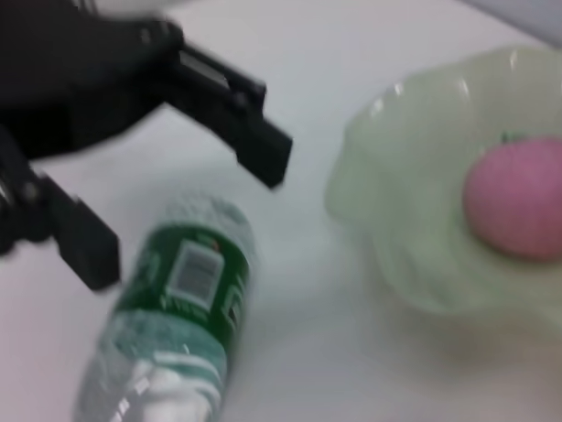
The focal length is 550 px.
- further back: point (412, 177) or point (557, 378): point (412, 177)
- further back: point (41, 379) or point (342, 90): point (342, 90)
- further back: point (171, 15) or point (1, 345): point (171, 15)
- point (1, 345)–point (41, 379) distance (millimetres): 41
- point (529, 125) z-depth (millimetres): 348
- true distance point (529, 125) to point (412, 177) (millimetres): 82
